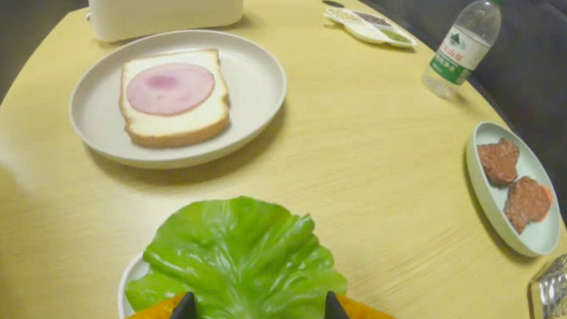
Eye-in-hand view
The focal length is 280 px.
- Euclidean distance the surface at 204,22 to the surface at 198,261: 365 millimetres
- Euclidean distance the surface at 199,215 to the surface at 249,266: 45 millimetres
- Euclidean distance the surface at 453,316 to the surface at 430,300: 35 millimetres
